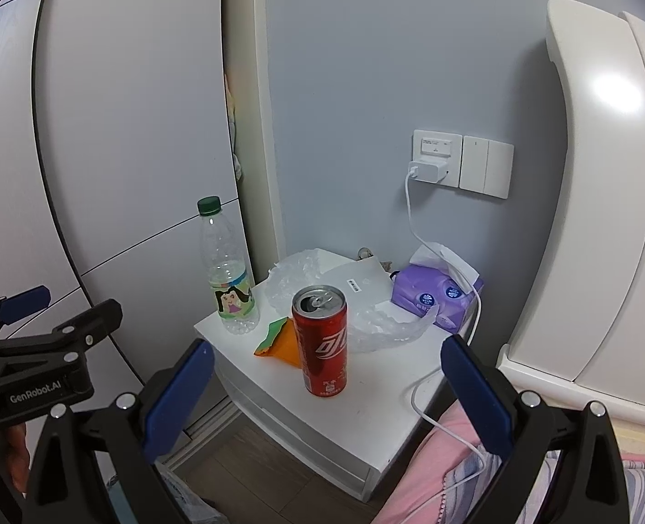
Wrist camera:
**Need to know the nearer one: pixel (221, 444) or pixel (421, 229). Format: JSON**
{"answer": "pixel (421, 229)"}

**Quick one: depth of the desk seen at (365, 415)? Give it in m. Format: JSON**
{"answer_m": 0.301}

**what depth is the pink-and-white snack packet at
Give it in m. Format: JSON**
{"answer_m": null}

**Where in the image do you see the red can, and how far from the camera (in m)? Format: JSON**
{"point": [324, 342], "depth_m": 0.271}

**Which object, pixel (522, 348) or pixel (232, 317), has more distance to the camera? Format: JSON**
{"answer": "pixel (232, 317)"}

